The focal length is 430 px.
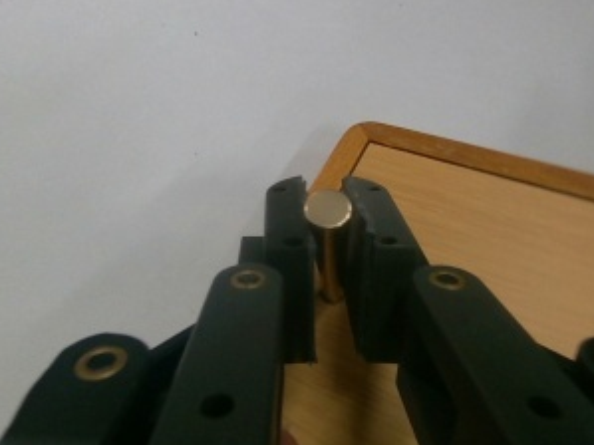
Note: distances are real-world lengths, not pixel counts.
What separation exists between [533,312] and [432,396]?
0.182 ft

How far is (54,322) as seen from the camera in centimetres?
11.3

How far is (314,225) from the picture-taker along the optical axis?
0.091 m

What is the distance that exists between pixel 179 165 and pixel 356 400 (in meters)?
0.092

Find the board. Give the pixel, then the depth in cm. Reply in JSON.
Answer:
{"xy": [509, 257], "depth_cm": 11.7}

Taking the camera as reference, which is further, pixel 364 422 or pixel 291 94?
pixel 291 94

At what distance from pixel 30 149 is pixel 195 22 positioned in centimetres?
8.0

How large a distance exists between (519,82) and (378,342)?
169 mm

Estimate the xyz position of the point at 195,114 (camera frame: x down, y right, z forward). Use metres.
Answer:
(-0.038, -0.036, 0.152)

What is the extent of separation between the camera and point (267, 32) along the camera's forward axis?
0.176m

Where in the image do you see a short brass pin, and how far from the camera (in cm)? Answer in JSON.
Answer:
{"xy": [328, 205], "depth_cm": 9.7}

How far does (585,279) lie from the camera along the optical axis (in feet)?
0.387

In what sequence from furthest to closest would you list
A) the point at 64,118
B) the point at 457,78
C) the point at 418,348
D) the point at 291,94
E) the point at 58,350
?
the point at 457,78 > the point at 291,94 > the point at 64,118 > the point at 58,350 > the point at 418,348

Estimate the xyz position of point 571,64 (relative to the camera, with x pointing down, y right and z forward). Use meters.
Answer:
(-0.079, 0.136, 0.215)

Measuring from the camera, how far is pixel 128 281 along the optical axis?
122 mm

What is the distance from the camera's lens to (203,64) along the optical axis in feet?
0.532

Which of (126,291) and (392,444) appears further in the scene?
(126,291)

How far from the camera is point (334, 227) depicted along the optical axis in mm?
91

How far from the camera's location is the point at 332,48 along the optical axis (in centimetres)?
17.9
